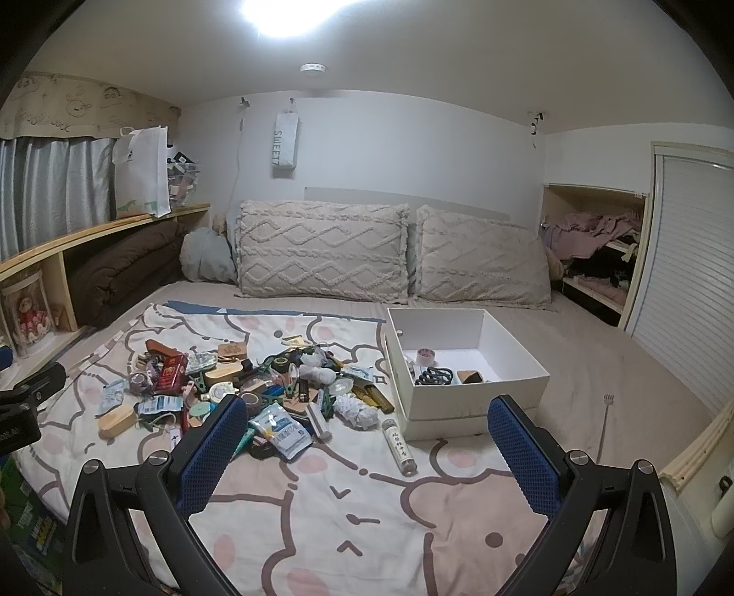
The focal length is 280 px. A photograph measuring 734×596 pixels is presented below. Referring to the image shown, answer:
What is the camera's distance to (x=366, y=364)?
643mm

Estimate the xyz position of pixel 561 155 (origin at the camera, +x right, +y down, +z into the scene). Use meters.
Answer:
(1.075, -0.899, 1.122)

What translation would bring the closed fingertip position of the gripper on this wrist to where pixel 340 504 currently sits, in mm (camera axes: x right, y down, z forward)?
(-39, 206, 174)

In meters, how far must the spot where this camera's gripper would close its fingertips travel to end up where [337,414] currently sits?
0.379

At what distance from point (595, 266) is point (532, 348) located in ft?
2.802

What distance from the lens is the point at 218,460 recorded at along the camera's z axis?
76 millimetres

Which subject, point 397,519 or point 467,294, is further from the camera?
point 467,294

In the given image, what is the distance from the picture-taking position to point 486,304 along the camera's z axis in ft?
3.583

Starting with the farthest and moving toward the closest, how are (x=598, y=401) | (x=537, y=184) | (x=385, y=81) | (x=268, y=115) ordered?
(x=537, y=184) → (x=268, y=115) → (x=385, y=81) → (x=598, y=401)

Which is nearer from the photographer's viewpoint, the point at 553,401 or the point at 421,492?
the point at 421,492

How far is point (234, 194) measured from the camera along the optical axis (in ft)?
4.295

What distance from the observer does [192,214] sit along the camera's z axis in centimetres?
123.5

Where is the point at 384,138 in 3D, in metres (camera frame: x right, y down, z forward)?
(0.074, -0.905, 1.244)

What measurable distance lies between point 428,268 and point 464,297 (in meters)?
0.188

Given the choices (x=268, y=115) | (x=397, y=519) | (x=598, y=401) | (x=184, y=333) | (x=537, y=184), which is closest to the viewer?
(x=397, y=519)

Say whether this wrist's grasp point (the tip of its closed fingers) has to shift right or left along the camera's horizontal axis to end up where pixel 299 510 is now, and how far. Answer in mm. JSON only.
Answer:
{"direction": "left", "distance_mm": 89}

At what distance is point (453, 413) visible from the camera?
1.375ft

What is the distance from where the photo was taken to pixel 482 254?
1076 millimetres

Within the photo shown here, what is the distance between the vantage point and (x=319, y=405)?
1.549 feet

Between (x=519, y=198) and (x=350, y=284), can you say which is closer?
(x=350, y=284)

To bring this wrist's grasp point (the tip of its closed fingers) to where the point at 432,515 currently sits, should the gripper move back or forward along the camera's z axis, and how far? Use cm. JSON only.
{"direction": "forward", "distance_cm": 16.3}

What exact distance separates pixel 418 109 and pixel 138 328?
1546 mm

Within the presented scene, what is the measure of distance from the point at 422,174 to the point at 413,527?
1475mm

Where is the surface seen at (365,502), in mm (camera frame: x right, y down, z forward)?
(-6, 243, 312)

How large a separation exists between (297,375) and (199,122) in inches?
61.68

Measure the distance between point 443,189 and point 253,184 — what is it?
101.4 cm

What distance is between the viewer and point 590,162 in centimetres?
91.9
